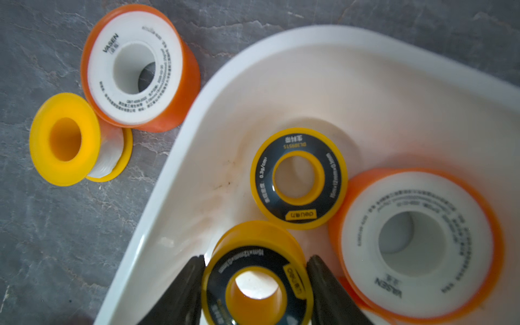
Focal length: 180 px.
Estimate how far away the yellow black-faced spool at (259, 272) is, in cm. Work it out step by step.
Physical size ≈ 4.6 cm
Edges: (204, 272), (306, 272)
Apparent size = 306 - 204 = 102 px
Depth = focal length · physical size / apparent size = 180 · 4.6 / 102 = 8.1 cm
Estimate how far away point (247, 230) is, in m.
0.09
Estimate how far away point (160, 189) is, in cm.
6.7
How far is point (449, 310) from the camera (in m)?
0.09
